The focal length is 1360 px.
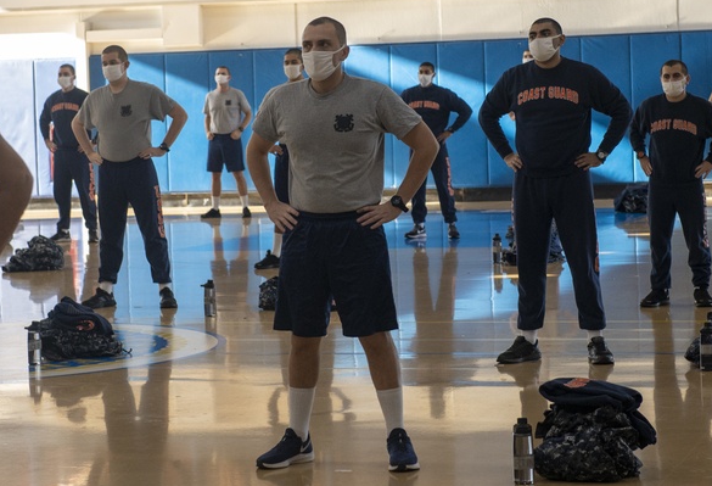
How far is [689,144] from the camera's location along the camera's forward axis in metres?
12.2

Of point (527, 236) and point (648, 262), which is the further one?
point (648, 262)

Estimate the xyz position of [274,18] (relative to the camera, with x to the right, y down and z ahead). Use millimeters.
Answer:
(-1657, -4549, 27465)

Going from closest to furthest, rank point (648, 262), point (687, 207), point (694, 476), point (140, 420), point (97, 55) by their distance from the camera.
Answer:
point (694, 476), point (140, 420), point (687, 207), point (648, 262), point (97, 55)

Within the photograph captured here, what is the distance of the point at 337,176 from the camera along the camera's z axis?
6.70 meters

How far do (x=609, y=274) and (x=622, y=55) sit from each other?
1194 cm

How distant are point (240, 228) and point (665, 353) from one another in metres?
13.0

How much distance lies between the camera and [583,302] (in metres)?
9.47

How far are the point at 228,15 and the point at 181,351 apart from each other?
705 inches

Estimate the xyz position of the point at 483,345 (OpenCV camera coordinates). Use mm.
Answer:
(991, 792, 10572)

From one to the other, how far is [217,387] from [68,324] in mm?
1840

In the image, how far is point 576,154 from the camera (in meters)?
9.39

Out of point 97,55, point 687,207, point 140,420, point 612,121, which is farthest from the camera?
point 97,55

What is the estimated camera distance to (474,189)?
88.6 feet

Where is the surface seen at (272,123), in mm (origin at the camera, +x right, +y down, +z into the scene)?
(-427, -607, 6893)

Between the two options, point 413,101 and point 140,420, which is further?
point 413,101

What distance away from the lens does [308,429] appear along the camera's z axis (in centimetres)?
740

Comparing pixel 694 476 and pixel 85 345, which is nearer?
pixel 694 476

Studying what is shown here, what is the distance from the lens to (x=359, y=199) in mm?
6704

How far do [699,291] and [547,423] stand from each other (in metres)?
5.63

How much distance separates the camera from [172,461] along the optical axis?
7163 millimetres

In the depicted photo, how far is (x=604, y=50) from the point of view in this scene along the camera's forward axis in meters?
26.0

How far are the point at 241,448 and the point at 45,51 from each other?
2208 centimetres
